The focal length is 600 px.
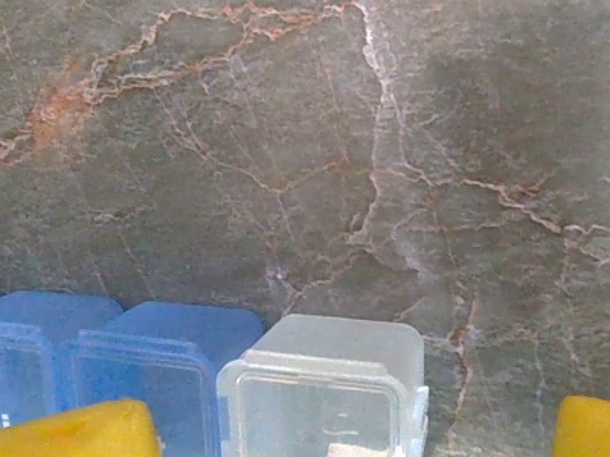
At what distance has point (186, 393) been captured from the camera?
9.4 cm

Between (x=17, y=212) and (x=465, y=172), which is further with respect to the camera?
(x=17, y=212)

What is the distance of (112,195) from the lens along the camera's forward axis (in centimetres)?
11.5

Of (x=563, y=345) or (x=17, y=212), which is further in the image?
(x=17, y=212)

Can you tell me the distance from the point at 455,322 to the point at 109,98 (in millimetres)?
74

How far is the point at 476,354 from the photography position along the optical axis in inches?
3.91

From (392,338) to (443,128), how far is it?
0.034 metres

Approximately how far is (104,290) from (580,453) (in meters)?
0.089

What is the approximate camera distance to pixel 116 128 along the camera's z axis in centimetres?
11.2

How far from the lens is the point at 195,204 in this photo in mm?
110

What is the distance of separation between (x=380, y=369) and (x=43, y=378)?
0.185 feet

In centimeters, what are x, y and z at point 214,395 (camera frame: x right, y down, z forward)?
(-1.4, 2.5, 9.2)

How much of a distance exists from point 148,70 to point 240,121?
1.9 cm

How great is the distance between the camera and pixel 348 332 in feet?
0.317

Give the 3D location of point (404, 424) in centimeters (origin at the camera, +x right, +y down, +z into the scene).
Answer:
(1.4, 2.7, 8.2)

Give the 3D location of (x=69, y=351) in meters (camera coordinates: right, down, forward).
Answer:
(-0.037, 0.019, 0.099)

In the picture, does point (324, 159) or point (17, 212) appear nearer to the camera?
point (324, 159)

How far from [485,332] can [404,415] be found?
0.024 metres

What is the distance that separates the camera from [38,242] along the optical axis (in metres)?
0.124

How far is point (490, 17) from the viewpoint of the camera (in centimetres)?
8.7

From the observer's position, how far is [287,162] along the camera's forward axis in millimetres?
103
